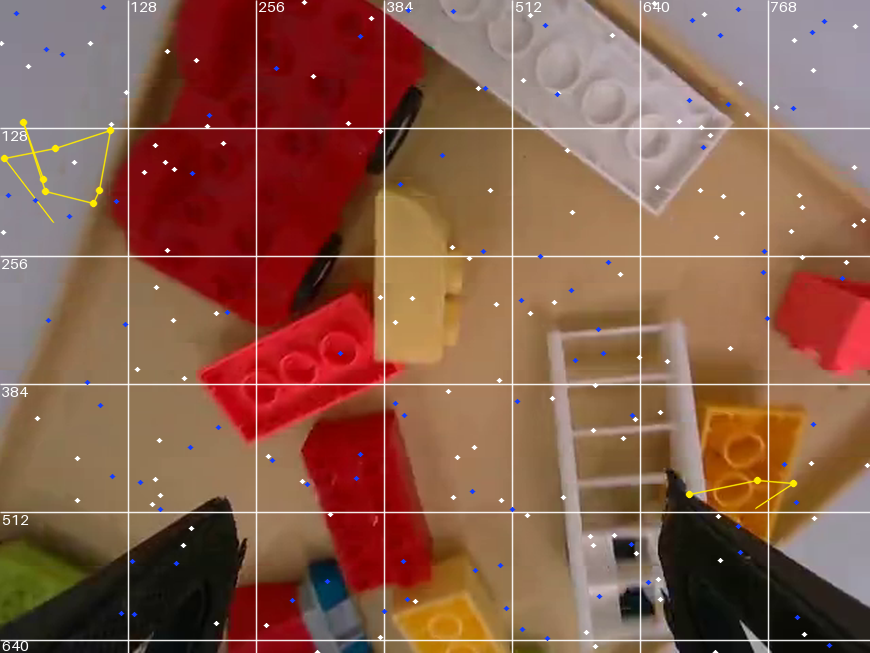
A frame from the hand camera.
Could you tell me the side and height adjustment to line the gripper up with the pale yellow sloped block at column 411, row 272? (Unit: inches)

left: 0.4 inches, up: 0.9 inches

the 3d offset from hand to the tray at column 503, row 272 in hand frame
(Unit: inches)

right: 0.7 inches, up: 0.4 inches, forward: 4.0 inches

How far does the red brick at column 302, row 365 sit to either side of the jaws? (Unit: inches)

left: 1.9 inches

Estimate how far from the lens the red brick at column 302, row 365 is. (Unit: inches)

roughly 7.1 inches

